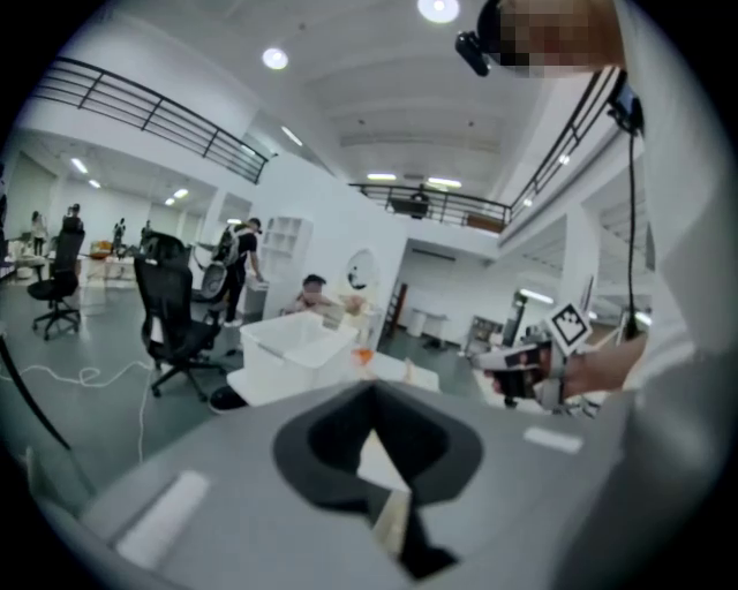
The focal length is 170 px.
### Depth to the spot at pixel [321, 266], please.
about 2.80 m

### Depth to the spot at pixel [447, 161], please.
about 4.39 m

### Depth to the spot at pixel [449, 168], please.
about 4.62 m

### Depth to the spot at pixel [299, 217], please.
about 2.97 m

### Depth to the spot at pixel [459, 270], please.
about 4.27 m

